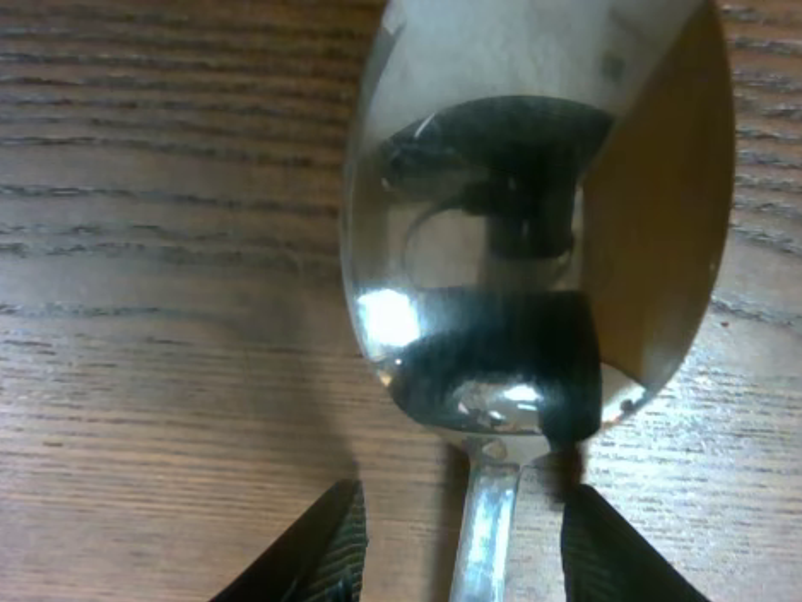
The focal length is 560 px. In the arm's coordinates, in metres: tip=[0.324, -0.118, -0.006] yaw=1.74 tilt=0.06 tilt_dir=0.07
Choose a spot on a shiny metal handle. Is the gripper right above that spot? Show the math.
Shiny metal handle: at (493, 478)
Spot straight below the gripper: (455, 495)
Gap right in the image ≈ 0.006 m
Gap up in the image ≈ 0.007 m
Image right, in the arm's axes = (cos(yaw), sin(yaw)) = (cos(1.74), sin(1.74)) = (-0.168, 0.986)
Image up, in the arm's axes = (-sin(yaw), cos(yaw)) = (-0.986, -0.168)
Move = gap right × image right + gap up × image up = 0.006 × (-0.168, 0.986) + 0.007 × (-0.986, -0.168) = (-0.008, 0.005) m
Goal = tip + move = (0.324, -0.118) + (-0.008, 0.005) = (0.316, -0.113) m
Distance to move = √((-0.008)² + 0.005²) = 0.009 m
Lined up (within 0.02 m)? 0.009 < 0.02, so yes
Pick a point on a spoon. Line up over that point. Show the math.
Spoon: at (542, 146)
Spot straight below the gripper: (455, 495)
Gap right in the image ≈ 0.009 m
Gap up in the image ≈ 0.061 m
Image right, in the arm's axes = (cos(yaw), sin(yaw)) = (cos(1.74), sin(1.74)) = (-0.168, 0.986)
Image up, in the arm's axes = (-sin(yaw), cos(yaw)) = (-0.986, -0.168)
Move = gap right × image right + gap up × image up = 0.009 × (-0.168, 0.986) + 0.061 × (-0.986, -0.168) = (-0.062, -0.001) m
Goal = tip + move = (0.324, -0.118) + (-0.062, -0.001) = (0.262, -0.119) m
Distance to move = √((-0.062)² + (-0.001)²) = 0.062 m
Lined up before the move (within 0.02 m)? 0.062 ≥ 0.02, so no
